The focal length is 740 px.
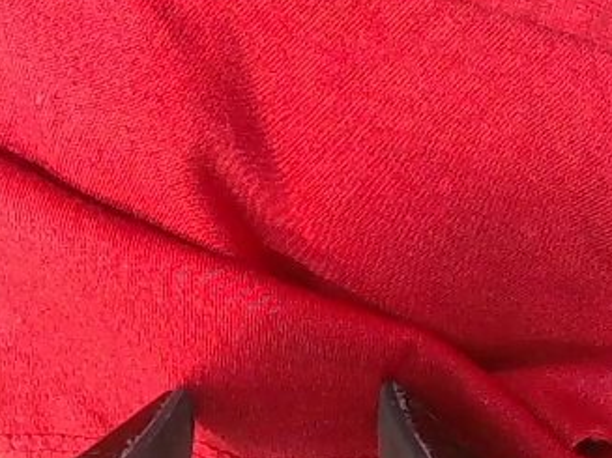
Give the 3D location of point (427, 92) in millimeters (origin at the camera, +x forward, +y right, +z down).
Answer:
(125, 20, -22)

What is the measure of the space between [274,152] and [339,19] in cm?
2.6

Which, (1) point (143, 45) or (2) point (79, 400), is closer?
(1) point (143, 45)

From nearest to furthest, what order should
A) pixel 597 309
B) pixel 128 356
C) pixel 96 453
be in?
pixel 96 453, pixel 597 309, pixel 128 356

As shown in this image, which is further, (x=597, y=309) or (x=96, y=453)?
(x=597, y=309)

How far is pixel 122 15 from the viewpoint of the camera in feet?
0.439

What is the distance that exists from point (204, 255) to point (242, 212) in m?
0.011

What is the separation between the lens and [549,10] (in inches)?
4.47

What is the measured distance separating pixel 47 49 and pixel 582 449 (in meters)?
0.127

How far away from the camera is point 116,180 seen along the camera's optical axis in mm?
144

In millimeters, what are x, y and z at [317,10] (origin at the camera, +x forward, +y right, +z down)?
(126, 2, -36)

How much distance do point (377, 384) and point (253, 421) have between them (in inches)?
1.10

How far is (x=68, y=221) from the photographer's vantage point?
5.71 inches

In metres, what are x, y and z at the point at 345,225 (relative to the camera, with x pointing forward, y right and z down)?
(0.134, 0.007, 0.000)

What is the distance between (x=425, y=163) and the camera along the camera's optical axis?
128mm

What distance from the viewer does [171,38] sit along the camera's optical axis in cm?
13.4

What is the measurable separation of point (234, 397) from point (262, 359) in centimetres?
1.2

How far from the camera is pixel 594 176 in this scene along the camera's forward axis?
12.1 cm

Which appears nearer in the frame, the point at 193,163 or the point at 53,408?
the point at 193,163

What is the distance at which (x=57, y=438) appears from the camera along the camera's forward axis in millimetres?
166

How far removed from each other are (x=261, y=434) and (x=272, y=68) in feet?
0.236

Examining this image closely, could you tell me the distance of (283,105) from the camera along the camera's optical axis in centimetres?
13.4

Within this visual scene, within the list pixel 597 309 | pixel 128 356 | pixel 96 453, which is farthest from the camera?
pixel 128 356
